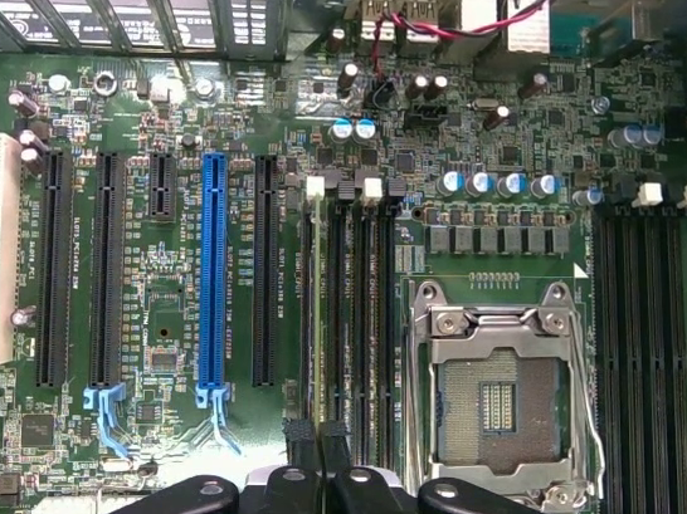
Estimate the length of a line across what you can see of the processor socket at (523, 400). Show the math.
Real span ≈ 7.7 cm
Edge pixels: (405, 399), (588, 401)
Span in the image = sqrt((588 - 405)^2 + (401 - 399)^2) = 183 px
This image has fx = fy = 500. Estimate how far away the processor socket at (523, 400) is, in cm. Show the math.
Depth = focal length * real span / span in the image = 500 * 7.7 / 183 = 21.0 cm
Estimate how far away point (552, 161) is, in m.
0.213
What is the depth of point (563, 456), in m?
0.202
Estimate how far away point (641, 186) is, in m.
0.198
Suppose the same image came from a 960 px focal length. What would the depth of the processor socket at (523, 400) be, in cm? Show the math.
Depth = focal length * real span / span in the image = 960 * 7.7 / 183 = 40.4 cm
